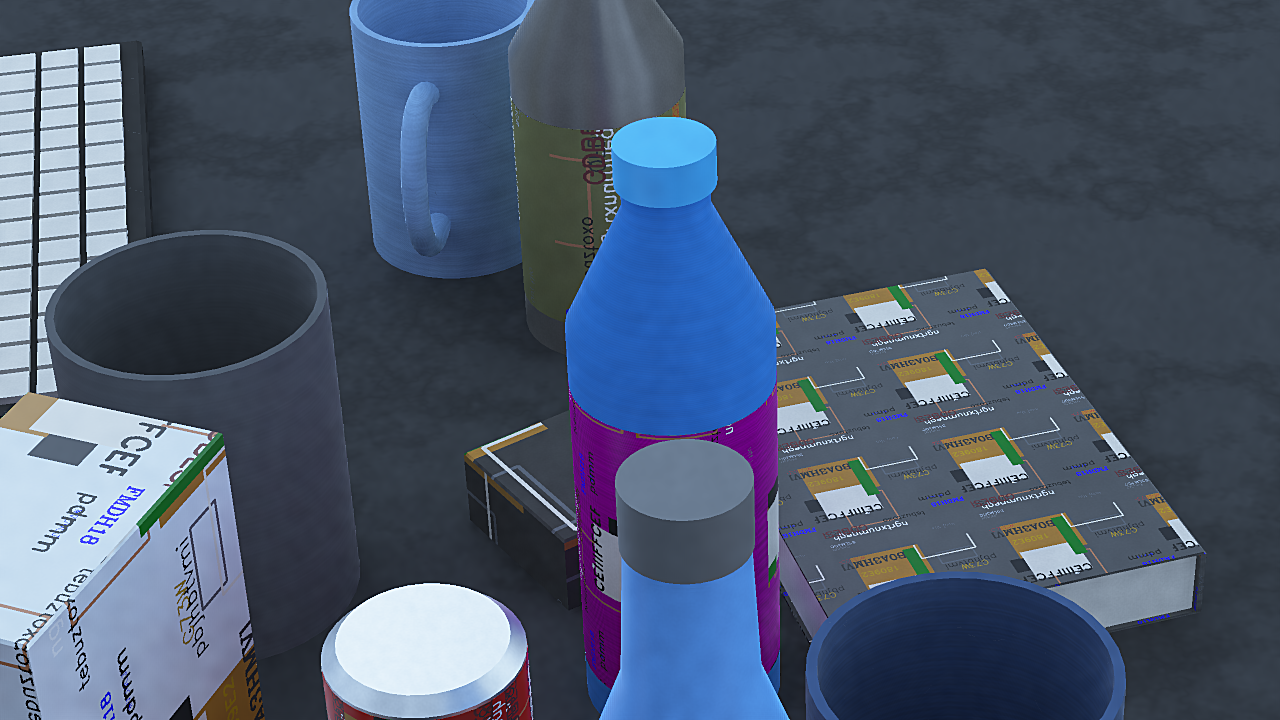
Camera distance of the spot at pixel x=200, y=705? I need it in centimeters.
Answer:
75.5
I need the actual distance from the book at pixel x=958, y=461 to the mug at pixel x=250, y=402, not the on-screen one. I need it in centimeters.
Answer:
24.8
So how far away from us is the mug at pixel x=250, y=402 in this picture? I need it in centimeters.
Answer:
85.8
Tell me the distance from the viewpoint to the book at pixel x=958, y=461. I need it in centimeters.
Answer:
94.5
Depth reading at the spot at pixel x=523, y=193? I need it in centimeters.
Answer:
103.3
